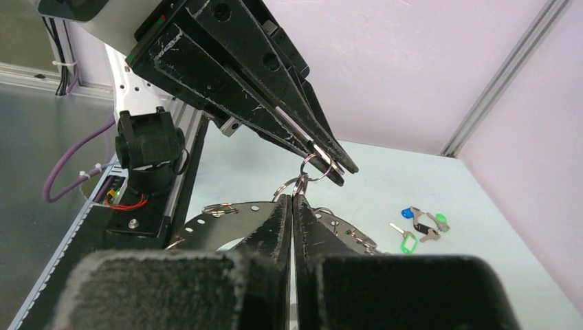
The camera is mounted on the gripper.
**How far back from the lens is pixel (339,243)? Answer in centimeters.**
around 8.5 cm

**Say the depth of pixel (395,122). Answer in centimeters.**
around 82.9 cm

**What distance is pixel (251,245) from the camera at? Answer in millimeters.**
around 82 mm

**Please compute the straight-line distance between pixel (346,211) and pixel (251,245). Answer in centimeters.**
around 51.7 cm

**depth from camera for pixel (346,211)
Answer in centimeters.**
around 58.2 cm

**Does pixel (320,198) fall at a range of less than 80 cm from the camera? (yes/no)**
yes

